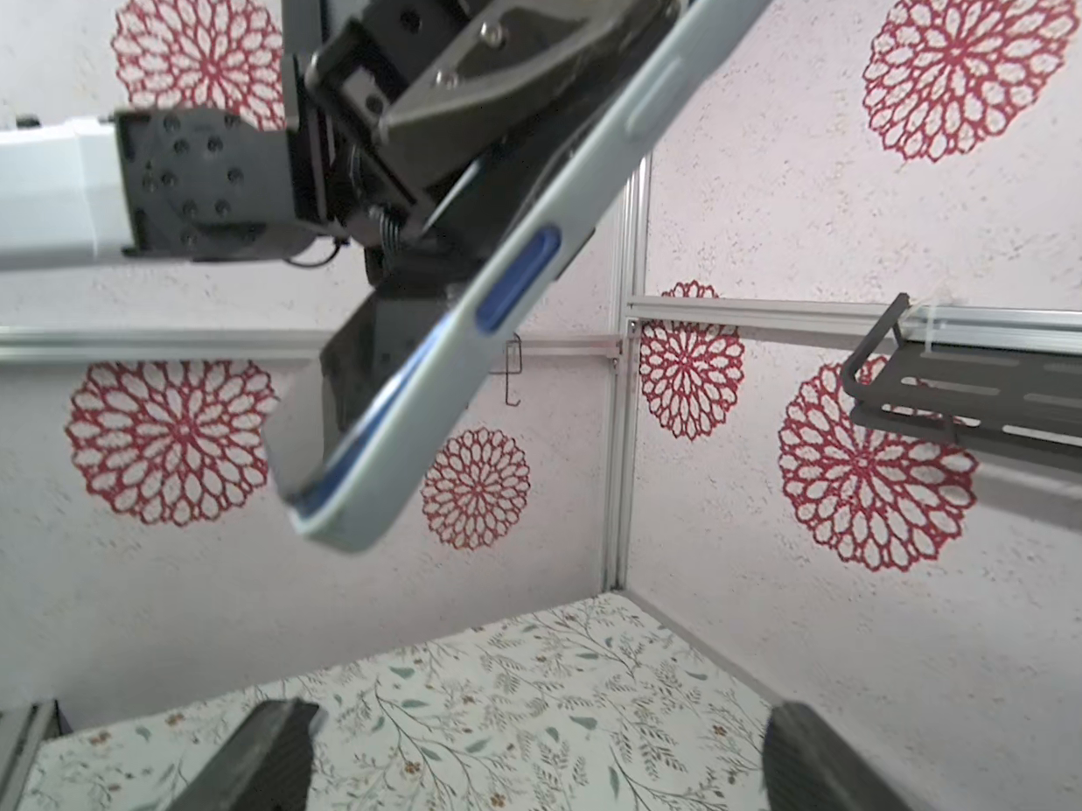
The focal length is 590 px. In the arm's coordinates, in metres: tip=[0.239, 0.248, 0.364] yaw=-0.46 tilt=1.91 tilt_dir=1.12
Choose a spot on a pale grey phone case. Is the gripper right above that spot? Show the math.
Pale grey phone case: at (616, 155)
Where the gripper would land: below the image
Error right in the image ≈ 0.013 m
Error up in the image ≈ 0.021 m
Image right, in the arm's axes = (cos(yaw), sin(yaw)) = (cos(-0.46), sin(-0.46)) = (0.896, -0.444)
Image up, in the arm's axes = (-sin(yaw), cos(yaw)) = (0.444, 0.896)
Move = error right × image right + error up × image up = 0.013 × (0.896, -0.444) + 0.021 × (0.444, 0.896) = (0.021, 0.013) m
New position = tip + move = (0.239, 0.248) + (0.021, 0.013) = (0.260, 0.261) m
Distance to move = √(0.021² + 0.013²) = 0.025 m
Lined up (within 0.02 m)? 0.025 ≥ 0.02, so no
